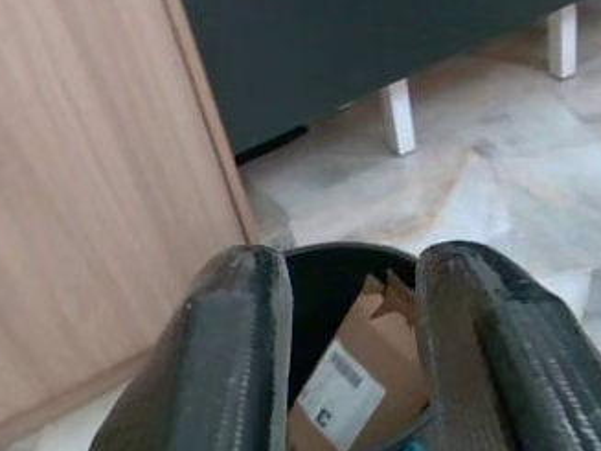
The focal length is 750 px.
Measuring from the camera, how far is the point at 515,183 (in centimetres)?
130.9

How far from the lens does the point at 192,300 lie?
78 millimetres

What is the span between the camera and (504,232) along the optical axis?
3.993 ft

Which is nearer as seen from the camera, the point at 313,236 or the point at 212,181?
the point at 212,181

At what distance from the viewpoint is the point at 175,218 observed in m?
0.980

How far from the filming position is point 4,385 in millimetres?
991

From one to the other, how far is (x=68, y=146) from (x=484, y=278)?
2.760ft

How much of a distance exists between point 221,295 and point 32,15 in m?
0.785

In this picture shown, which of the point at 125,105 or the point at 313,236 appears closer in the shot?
the point at 125,105

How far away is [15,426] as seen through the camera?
103.9 cm

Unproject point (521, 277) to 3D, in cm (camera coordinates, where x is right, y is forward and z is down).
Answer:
(2.4, 8.2, 0.6)

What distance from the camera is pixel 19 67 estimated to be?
79.8 cm

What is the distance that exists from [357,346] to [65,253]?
38.3cm

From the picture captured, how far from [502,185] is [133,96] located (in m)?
0.709

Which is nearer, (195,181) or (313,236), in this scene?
(195,181)

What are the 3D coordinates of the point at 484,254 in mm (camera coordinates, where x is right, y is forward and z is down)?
(22, 89, 3)

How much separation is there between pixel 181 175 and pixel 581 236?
64.1 centimetres

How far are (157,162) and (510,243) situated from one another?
588 millimetres

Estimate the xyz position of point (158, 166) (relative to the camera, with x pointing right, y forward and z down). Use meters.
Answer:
(-0.177, 0.931, -0.074)

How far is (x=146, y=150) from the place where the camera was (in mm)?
912

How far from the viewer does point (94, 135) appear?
2.867ft
